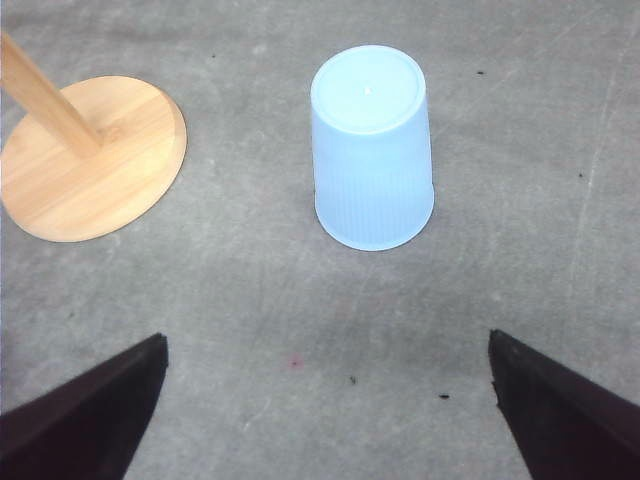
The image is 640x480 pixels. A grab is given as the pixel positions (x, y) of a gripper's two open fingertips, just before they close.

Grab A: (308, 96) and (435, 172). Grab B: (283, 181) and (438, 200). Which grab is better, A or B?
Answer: A

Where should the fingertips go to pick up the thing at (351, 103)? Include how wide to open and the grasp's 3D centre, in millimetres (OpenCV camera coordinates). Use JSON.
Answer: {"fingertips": [[296, 145], [445, 135]], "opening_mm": 81, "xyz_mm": [22, -54, 247]}

